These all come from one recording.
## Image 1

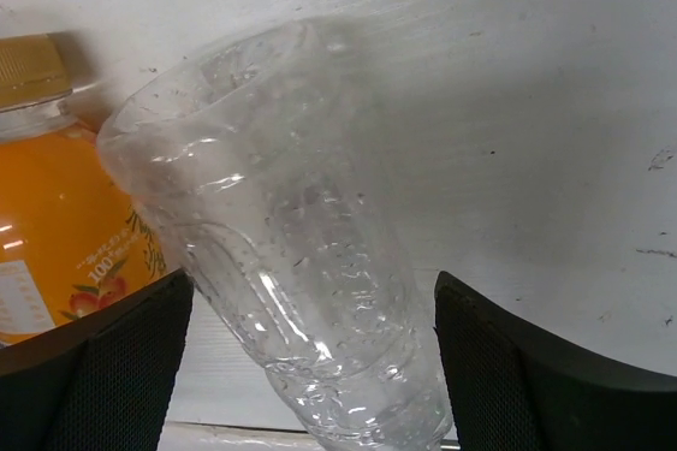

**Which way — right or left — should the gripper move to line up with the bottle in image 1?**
Left

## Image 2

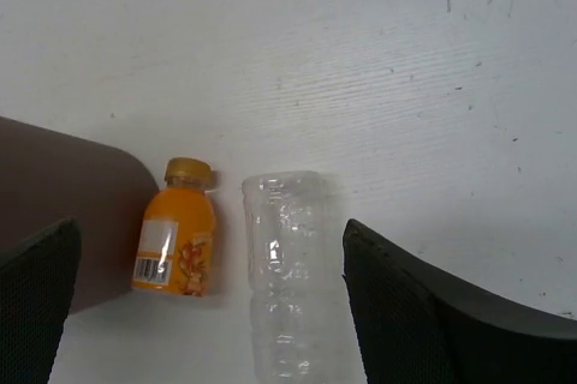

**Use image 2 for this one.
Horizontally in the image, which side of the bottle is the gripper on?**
Right

